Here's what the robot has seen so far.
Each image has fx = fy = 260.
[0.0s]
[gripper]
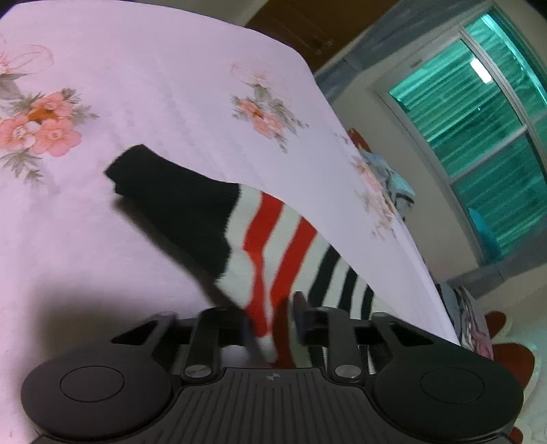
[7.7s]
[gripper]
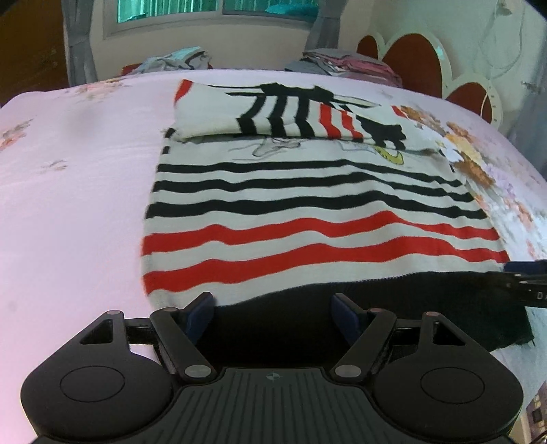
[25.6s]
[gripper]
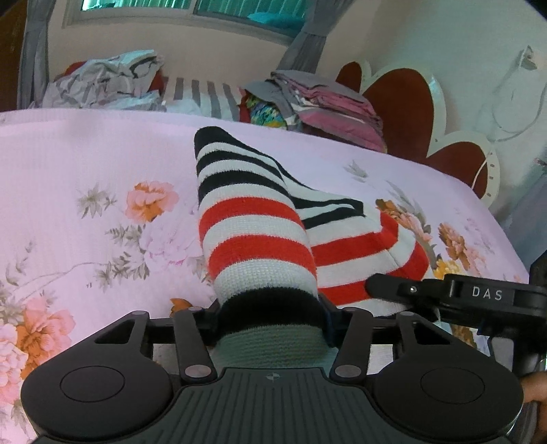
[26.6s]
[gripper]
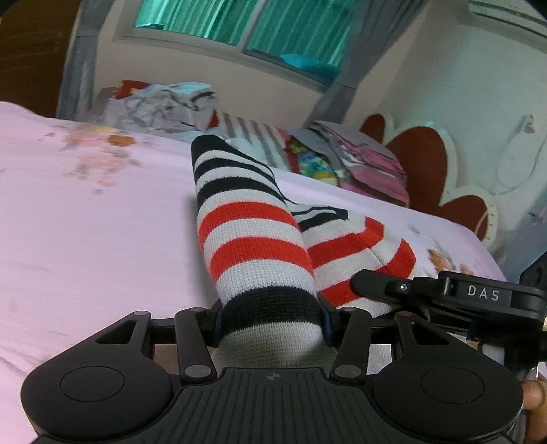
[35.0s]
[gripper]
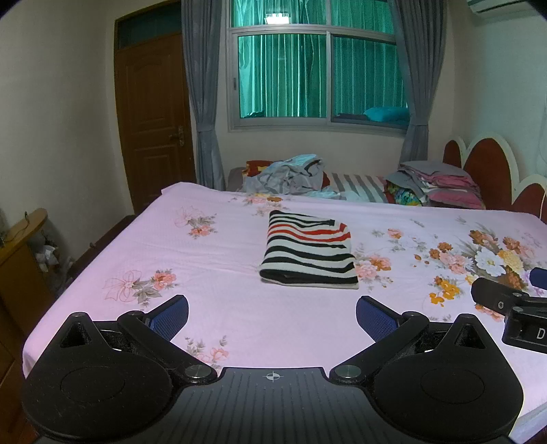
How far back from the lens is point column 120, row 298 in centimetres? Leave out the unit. 48.3
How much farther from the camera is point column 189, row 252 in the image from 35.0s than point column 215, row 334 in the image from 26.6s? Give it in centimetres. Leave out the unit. 53.3
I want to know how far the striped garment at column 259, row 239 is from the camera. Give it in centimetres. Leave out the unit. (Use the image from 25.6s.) 13.8
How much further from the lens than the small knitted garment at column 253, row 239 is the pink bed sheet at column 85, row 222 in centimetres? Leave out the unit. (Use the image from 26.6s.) 9.9
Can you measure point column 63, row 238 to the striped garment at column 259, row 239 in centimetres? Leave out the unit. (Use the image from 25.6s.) 19.1
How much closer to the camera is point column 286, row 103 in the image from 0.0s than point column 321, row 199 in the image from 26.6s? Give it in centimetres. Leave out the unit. 20.4
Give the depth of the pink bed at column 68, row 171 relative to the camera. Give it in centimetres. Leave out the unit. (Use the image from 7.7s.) 23.4
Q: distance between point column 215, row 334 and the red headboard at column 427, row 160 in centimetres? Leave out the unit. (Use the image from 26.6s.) 167.4
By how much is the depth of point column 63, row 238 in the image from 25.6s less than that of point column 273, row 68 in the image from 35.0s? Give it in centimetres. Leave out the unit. 168.5
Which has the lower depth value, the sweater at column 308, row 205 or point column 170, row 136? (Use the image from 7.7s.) sweater at column 308, row 205
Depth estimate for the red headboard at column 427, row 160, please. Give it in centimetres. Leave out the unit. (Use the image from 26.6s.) 136.2
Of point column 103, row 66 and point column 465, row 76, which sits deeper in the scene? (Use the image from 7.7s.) point column 103, row 66
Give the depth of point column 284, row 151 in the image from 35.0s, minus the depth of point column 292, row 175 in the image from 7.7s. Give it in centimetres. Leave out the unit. 186.4
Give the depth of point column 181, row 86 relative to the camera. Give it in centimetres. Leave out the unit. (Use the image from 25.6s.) 121.2
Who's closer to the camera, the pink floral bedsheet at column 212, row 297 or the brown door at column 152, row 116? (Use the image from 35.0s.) pink floral bedsheet
